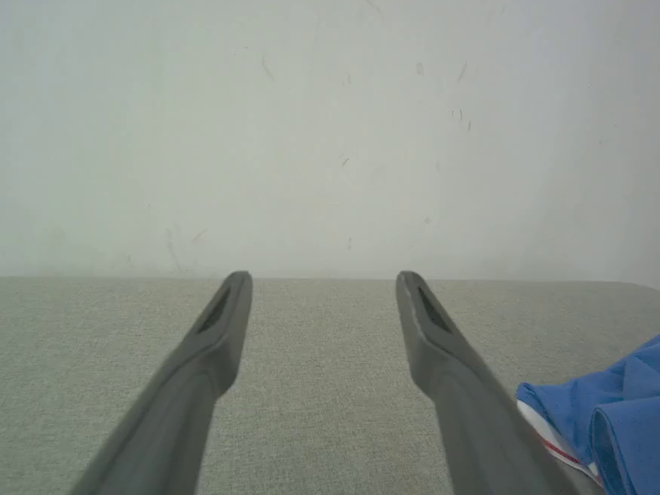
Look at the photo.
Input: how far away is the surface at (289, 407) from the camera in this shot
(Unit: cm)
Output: Close to 25.1cm.
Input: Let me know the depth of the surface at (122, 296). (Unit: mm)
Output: 363mm from the camera.
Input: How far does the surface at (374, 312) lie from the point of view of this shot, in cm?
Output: Somewhere near 38.3cm.
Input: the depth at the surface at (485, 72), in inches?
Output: Around 20.1in.
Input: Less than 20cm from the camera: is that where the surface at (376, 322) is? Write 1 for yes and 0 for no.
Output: 0
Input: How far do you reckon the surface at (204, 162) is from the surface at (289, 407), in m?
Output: Roughly 0.357m.
